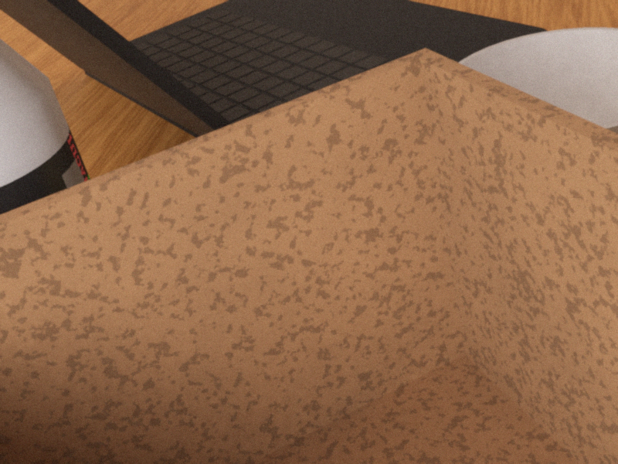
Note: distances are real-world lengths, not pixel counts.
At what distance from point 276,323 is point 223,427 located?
0.132ft

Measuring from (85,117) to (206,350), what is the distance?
0.385 meters

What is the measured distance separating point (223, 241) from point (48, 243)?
0.050 meters

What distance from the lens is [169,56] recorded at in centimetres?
63.2

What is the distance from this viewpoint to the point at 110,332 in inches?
9.43

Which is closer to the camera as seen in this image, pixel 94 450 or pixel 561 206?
pixel 561 206

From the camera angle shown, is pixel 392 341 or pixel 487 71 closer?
pixel 392 341

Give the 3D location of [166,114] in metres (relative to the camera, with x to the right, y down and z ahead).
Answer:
(-0.090, -0.074, 0.523)

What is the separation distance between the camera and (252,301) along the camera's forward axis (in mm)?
256

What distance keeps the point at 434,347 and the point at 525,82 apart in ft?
0.742

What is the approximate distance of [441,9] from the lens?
59.1cm

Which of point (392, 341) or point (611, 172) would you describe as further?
point (392, 341)

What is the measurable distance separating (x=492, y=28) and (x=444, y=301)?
305mm

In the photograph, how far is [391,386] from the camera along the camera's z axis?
0.974ft

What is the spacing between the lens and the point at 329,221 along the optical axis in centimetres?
25.5

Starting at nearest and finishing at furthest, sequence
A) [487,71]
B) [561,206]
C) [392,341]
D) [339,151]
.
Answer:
[561,206] < [339,151] < [392,341] < [487,71]

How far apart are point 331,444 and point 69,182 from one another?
12.7 centimetres

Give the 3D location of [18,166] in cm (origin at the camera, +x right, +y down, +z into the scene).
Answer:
(-9.4, -2.1, 26.7)

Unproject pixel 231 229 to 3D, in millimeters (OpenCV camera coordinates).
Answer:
(-23, -1, 242)

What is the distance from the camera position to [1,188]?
0.871ft

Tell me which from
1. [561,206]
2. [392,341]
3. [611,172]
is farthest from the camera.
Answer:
[392,341]

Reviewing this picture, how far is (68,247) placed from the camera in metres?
0.223

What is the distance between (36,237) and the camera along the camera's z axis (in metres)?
0.218
